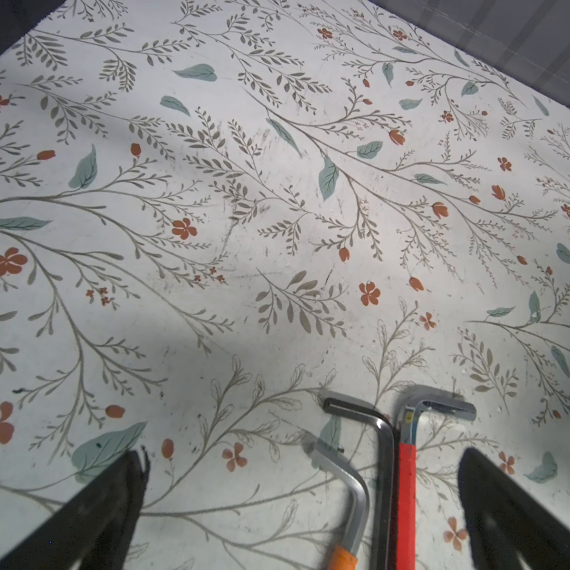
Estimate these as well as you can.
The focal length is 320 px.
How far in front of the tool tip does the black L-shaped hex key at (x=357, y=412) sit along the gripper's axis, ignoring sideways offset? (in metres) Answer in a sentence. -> Measured along the approach axis, the fingertips are short of the black L-shaped hex key at (x=357, y=412) by 0.07 m.
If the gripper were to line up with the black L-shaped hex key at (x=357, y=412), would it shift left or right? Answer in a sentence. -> To reach the black L-shaped hex key at (x=357, y=412), the hand has to go right.
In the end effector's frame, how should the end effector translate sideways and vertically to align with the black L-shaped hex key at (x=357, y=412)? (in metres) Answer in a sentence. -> The in-plane displacement from the gripper axis to the black L-shaped hex key at (x=357, y=412) amounts to 0.03 m right and 0.05 m down.
